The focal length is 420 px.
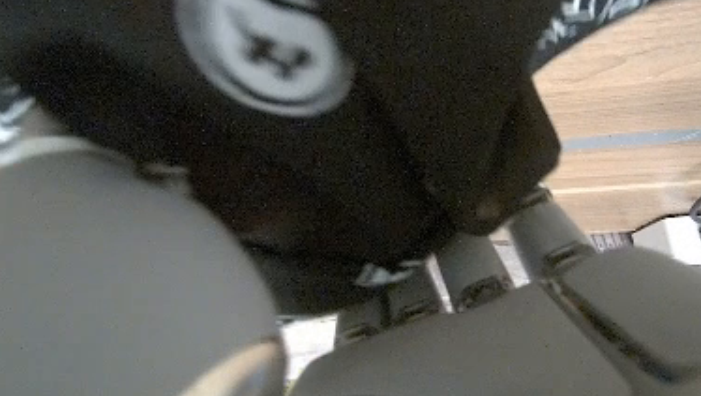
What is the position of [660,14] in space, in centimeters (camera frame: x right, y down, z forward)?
(14.2, -7.7, 18.8)

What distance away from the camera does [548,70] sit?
224mm

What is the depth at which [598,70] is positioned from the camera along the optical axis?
0.739 feet

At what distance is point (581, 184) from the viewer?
0.381 meters

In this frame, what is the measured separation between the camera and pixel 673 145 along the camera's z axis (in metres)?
0.311

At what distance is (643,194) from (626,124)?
6.94 inches

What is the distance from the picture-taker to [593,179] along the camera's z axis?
0.369 meters

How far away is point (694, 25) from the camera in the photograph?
7.70 inches

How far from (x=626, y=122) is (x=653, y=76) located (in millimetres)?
52

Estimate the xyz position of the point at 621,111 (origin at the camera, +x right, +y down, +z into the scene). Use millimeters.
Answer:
(175, -51, 265)

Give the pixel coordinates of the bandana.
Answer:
(392, 32)

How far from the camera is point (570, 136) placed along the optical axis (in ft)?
0.964

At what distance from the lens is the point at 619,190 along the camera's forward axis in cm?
39.9
